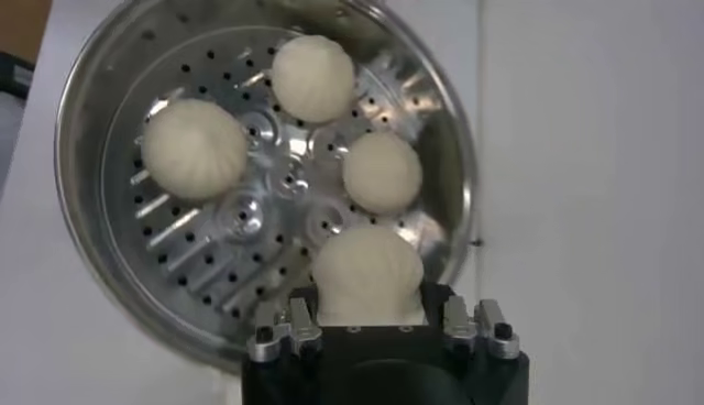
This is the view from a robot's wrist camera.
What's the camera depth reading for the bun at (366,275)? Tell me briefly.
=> The depth of the bun at (366,275) is 22.7 cm.
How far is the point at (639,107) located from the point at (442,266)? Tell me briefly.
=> The Euclidean distance from the point at (639,107) to the point at (442,266) measures 53.1 cm.
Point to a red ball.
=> I don't see the red ball anywhere in the frame.
